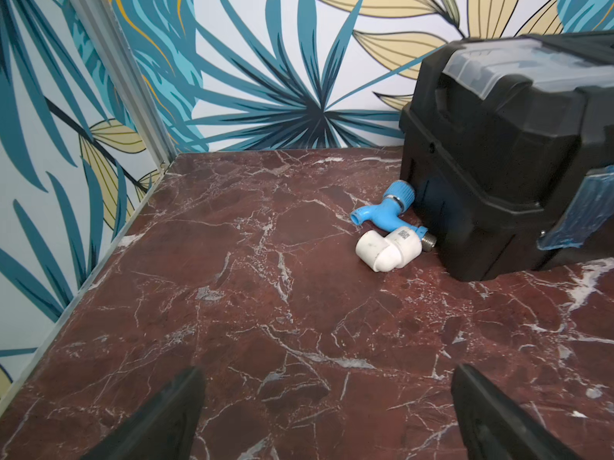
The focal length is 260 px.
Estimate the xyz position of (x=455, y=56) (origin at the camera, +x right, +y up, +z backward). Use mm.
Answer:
(141, 153, -233)

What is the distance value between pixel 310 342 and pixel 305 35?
16.50 inches

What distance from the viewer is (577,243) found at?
0.700 feet

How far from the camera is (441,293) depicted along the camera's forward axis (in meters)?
0.272

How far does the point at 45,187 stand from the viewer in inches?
13.27

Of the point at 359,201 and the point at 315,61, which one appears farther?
the point at 315,61

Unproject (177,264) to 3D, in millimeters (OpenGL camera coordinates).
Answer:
(-156, -39, -331)

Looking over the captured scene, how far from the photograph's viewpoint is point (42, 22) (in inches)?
13.47

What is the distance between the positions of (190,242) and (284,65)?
0.307m

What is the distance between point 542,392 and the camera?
20.3cm

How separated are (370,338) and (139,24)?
1.734 ft

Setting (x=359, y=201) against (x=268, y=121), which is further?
(x=268, y=121)

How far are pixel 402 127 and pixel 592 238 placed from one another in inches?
8.92

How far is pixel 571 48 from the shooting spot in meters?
0.226

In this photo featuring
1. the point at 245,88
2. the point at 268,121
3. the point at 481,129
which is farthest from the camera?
the point at 268,121

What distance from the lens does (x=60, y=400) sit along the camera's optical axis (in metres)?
0.241

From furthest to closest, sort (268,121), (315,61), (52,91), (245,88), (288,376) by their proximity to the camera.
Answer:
(268,121), (245,88), (315,61), (52,91), (288,376)

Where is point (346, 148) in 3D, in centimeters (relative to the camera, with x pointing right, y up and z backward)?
(7.7, 14.5, -48.9)

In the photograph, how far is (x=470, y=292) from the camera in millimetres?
270

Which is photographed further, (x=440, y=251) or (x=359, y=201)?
(x=359, y=201)

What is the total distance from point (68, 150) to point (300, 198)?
310 mm

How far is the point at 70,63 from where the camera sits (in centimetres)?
37.7

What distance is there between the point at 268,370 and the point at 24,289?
0.290 m
